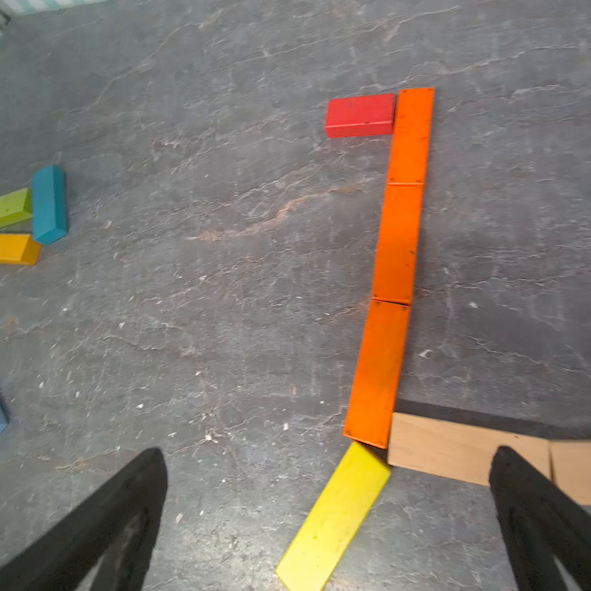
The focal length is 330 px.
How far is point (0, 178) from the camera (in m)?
0.431
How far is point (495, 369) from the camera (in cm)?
22.0
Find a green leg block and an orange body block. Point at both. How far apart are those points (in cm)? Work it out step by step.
Green leg block: at (10, 208), depth: about 38.3 cm
Orange body block: at (388, 316), depth: about 23.4 cm
Offset in the image plane: about 42.5 cm
Depth offset = 38.3 - 23.4 = 14.9 cm
Straight-line distance = sqrt(offset in the image plane^2 + depth offset^2) = sqrt(42.5^2 + 14.9^2) = 45.0 cm
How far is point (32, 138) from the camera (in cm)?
43.7
